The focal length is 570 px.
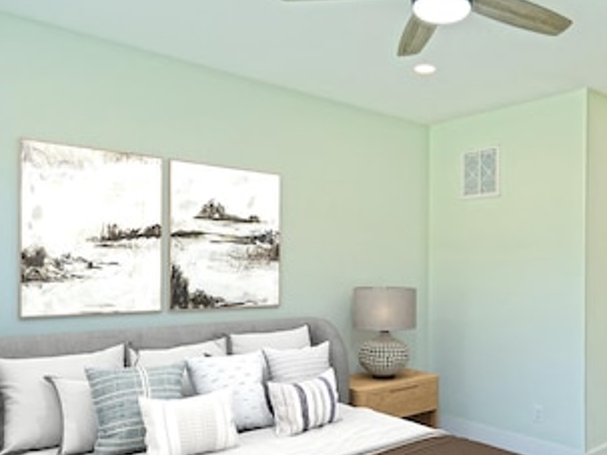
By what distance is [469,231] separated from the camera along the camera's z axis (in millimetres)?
4616

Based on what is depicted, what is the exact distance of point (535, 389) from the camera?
3.97 m

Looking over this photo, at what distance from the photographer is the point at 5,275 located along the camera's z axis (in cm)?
336

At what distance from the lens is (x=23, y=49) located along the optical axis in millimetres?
3472

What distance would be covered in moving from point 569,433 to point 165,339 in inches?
109

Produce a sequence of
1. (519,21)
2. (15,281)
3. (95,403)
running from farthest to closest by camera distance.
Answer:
(15,281) → (95,403) → (519,21)

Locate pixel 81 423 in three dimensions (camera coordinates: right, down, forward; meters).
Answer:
(-0.97, 0.90, 2.81)

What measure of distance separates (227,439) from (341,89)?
2554mm

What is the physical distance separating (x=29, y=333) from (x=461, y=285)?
3003 mm

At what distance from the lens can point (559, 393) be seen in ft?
12.4

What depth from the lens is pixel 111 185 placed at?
143 inches

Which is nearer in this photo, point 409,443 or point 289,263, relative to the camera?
point 409,443

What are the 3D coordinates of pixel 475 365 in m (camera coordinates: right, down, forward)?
(1.42, 1.14, 4.47)

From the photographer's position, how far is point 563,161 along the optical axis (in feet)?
12.8

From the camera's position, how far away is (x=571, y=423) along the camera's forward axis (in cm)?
368

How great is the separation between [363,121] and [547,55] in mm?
1709

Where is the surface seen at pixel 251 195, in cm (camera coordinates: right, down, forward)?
(-31, -20, 410)

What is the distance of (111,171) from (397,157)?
224 centimetres

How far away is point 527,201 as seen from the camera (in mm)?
4149

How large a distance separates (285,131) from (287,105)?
0.61 feet

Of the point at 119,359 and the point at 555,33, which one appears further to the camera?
the point at 119,359

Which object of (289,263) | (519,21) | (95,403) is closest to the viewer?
(519,21)

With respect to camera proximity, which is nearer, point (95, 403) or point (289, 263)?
point (95, 403)
